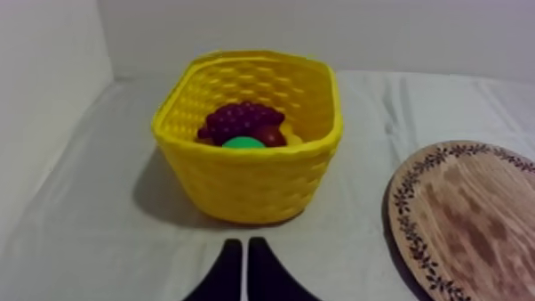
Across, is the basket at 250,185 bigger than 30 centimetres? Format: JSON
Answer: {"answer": false}
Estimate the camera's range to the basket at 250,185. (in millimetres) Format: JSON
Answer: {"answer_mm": 319}
